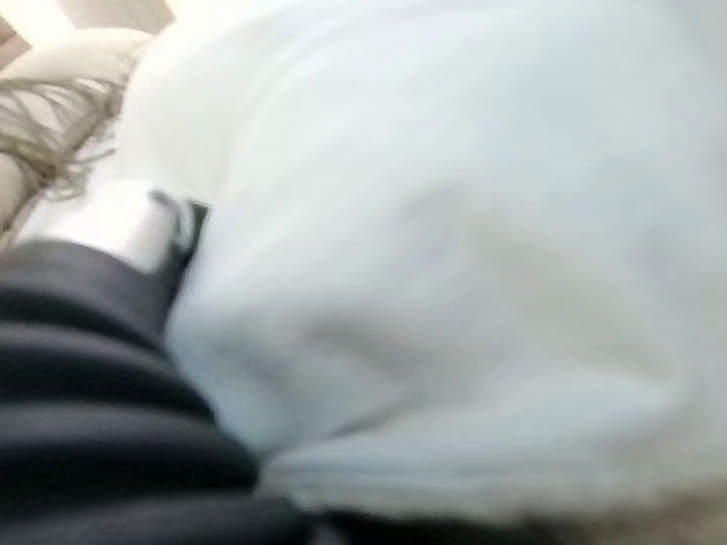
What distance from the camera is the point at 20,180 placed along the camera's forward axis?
0.891 meters

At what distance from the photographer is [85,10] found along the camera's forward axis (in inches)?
99.13

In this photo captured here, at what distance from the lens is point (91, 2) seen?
2.543 metres

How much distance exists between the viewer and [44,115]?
1.006m
